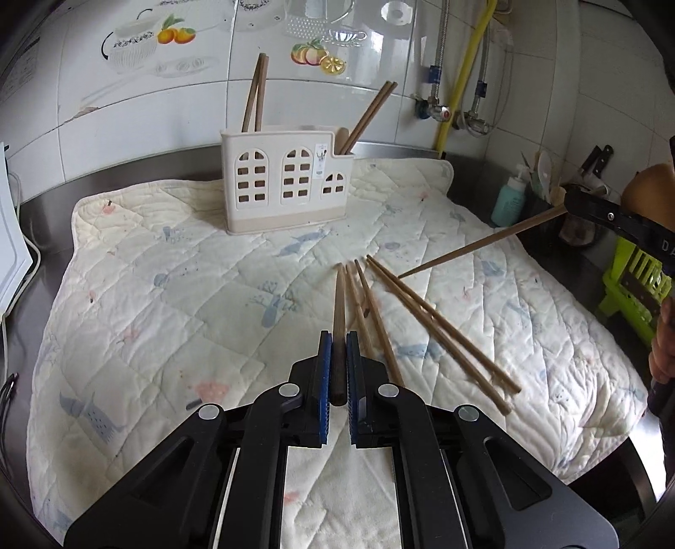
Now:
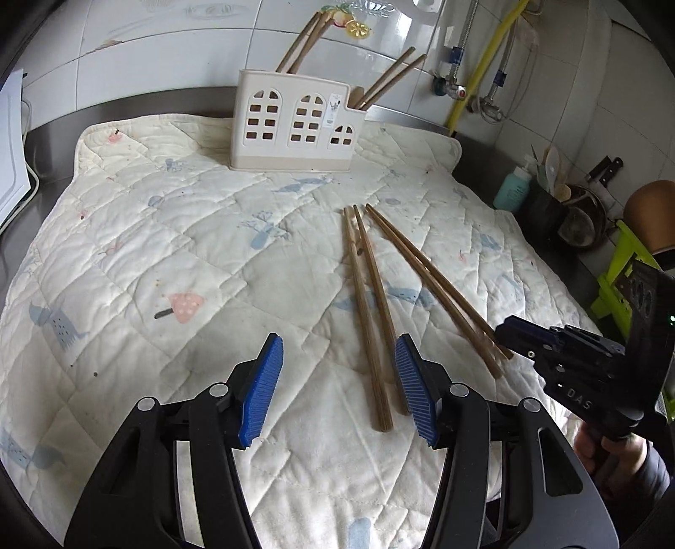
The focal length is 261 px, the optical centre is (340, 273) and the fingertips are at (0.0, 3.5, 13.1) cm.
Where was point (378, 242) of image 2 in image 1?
[382, 297]
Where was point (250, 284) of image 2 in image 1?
[268, 365]
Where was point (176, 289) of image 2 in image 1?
[200, 380]
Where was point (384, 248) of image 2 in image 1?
[389, 305]
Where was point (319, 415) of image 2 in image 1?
[347, 479]
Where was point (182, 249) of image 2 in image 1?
[197, 335]
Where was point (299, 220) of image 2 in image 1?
[304, 287]
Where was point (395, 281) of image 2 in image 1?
[403, 339]
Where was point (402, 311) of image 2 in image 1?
[412, 369]
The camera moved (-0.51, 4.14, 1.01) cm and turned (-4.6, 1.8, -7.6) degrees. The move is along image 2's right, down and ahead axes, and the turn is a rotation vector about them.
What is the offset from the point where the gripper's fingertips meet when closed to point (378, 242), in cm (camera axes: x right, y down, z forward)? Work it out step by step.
Same point in image 1: (382, 297)
Lens distortion: small
With the camera's turn undone = (382, 297) rotated by (4.6, -1.8, 7.6) degrees = (371, 281)
Shift in y = 281 − 242 = 39 px
Pixels from centre = 281 − 273 = 8 px
Depth = (focal length × move down − pixels from centre × move ahead) / shift = (261 × 4.14 − 8 × 1.01) / 39 = (1080.54 − 8.08) / 39 = 1072.46 / 39 = 27.5 cm
Right of the camera = (x − centre x) × depth / focal length = (378 − 340) × 27.5 / 261 = 4.0 cm
Down from the camera = (y − centre y) × depth / focal length = (242 − 273) × 27.5 / 261 = -3.3 cm
From the fingertips = (right, down, depth) − fingertips = (4.0, -3.3, 27.5) − (0.0, 3.5, 13.1) = (4.0, -6.8, 14.4) cm
If I closed now, would that point be between the fingertips? no
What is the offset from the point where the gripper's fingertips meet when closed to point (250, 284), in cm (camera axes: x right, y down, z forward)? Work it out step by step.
Same point in image 1: (268, 365)
Lens distortion: too large to triangulate
Depth ≈ 18.6 cm
Right of the camera ≈ -6.7 cm
Down from the camera ≈ 0.8 cm
From the fingertips = (right, down, depth) − fingertips = (-6.7, 0.8, 18.6) − (0.0, 3.5, 13.1) = (-6.7, -2.7, 5.5) cm
If I closed now, would that point be between the fingertips? no
